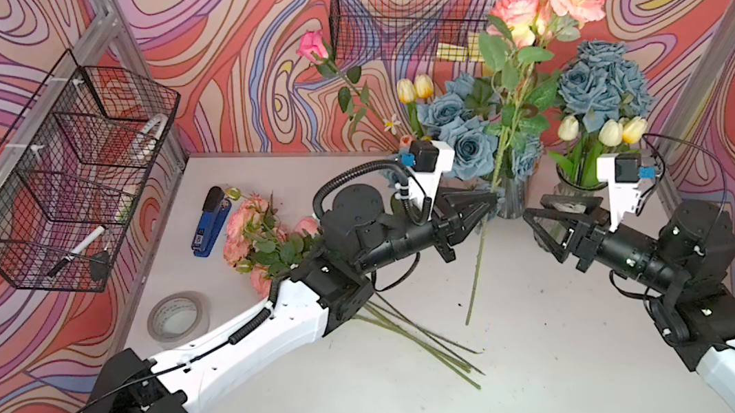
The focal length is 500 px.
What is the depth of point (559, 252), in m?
0.627
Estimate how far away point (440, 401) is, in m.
0.871
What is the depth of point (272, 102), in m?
1.155
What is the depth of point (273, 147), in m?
1.251
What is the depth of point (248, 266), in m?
0.960
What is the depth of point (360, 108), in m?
0.891
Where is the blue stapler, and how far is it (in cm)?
(216, 207), 108.2 cm
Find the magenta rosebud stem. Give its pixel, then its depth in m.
(312, 44), 0.834 m
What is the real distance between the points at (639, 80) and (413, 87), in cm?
37.9
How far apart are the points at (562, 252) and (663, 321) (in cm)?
13.2
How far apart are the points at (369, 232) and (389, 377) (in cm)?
43.3
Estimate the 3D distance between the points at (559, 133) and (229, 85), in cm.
71.0
